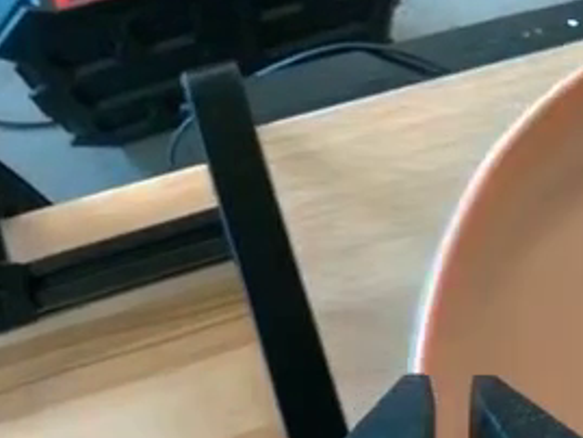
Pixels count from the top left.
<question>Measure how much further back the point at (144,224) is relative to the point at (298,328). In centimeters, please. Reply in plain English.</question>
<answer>17.6 cm more distance.</answer>
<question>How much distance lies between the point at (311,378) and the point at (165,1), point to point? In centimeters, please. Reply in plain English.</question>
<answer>About 83.2 cm.</answer>
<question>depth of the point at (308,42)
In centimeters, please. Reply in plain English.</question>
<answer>105.0 cm, roughly.</answer>
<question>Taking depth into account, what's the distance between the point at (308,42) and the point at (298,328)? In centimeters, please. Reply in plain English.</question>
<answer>~96.3 cm</answer>
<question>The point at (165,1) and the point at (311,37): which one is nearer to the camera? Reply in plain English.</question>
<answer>The point at (165,1) is closer to the camera.</answer>
